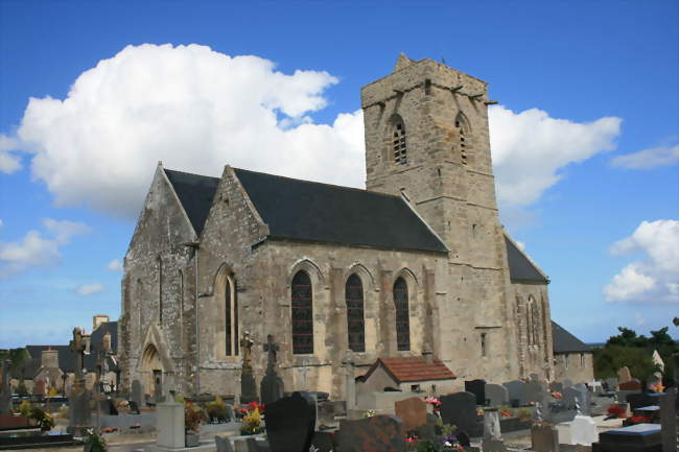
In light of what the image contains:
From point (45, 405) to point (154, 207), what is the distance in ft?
31.0

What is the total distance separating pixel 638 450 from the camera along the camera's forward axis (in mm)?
10312

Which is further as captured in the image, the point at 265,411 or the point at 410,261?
the point at 410,261

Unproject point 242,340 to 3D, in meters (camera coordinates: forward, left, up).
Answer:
(23.45, 3.29, -3.91)

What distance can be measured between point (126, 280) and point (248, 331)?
398 inches

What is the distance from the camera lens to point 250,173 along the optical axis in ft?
92.4

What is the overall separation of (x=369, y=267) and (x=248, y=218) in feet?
18.0

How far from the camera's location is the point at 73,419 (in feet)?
60.1

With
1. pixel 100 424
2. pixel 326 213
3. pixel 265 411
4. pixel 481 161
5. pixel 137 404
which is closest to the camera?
pixel 265 411

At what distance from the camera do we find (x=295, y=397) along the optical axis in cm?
1204

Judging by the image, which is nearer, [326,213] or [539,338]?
[326,213]

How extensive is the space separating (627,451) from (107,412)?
15573 millimetres

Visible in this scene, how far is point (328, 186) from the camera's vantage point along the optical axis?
102 feet

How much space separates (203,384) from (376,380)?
22.7 feet

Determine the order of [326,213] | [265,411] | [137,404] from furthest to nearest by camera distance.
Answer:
[326,213]
[137,404]
[265,411]

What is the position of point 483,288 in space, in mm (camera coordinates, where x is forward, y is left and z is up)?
(32781, -6835, -2983)

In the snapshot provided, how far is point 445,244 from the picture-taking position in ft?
104

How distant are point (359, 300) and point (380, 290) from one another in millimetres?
936

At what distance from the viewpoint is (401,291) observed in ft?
96.3

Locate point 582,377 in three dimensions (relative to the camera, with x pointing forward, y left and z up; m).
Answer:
(39.47, -13.92, -8.68)

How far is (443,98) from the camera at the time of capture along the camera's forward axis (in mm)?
34219

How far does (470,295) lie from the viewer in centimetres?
3192

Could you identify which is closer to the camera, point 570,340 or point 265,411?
point 265,411
